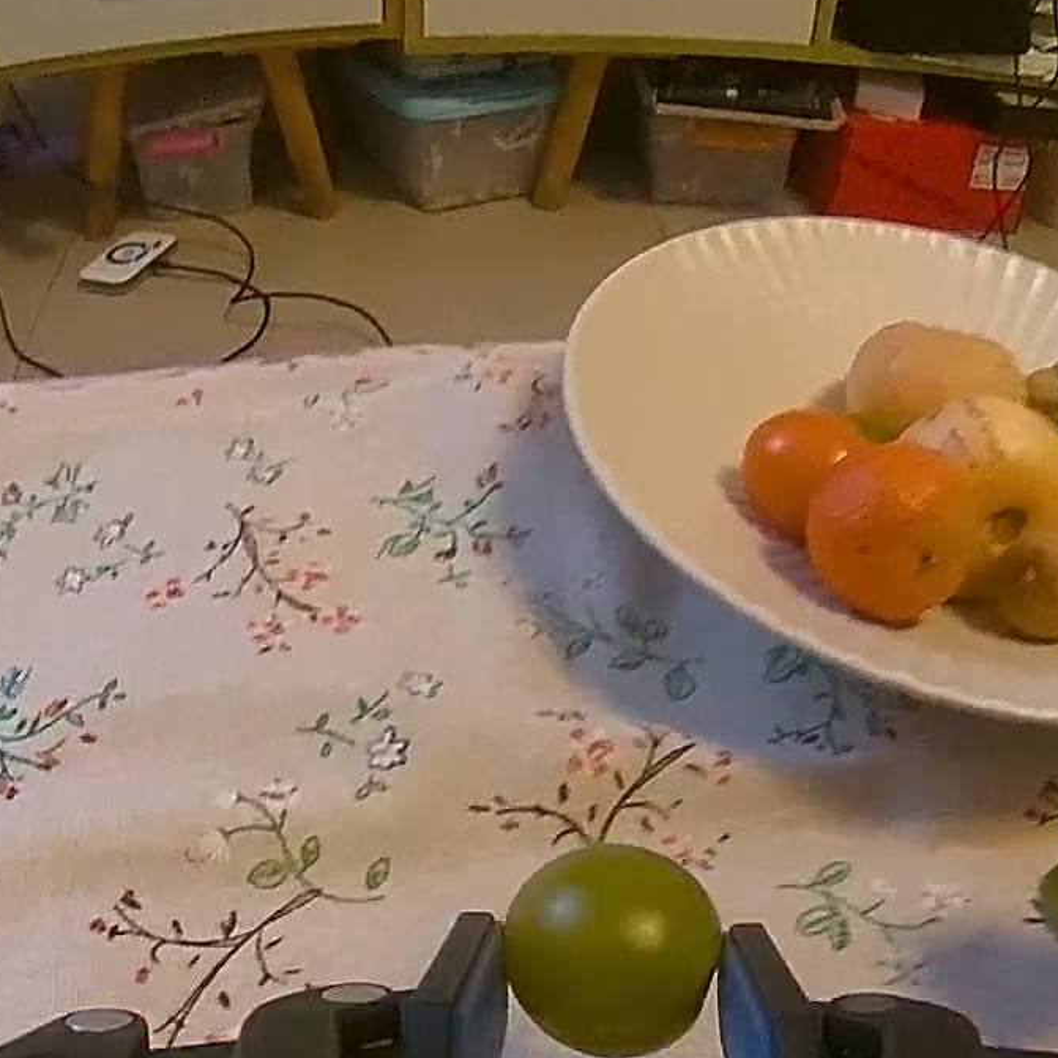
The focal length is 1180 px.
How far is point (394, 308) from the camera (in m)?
0.963
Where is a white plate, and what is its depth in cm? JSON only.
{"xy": [727, 327], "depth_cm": 33.0}
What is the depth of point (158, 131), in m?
0.976
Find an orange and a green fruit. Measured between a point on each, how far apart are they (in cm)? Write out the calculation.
Orange: pixel (894, 541), depth ≈ 24.0 cm
Green fruit: pixel (614, 938), depth ≈ 14.4 cm
Difference in the image plane ≈ 8.5 cm
Depth difference = 24.0 - 14.4 = 9.6 cm
Distance = sqrt(difference in the image plane^2 + depth difference^2) = sqrt(8.5^2 + 9.6^2) = 12.8 cm
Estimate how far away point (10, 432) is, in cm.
31.5
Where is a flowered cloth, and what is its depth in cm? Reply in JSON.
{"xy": [175, 697], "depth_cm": 24.9}
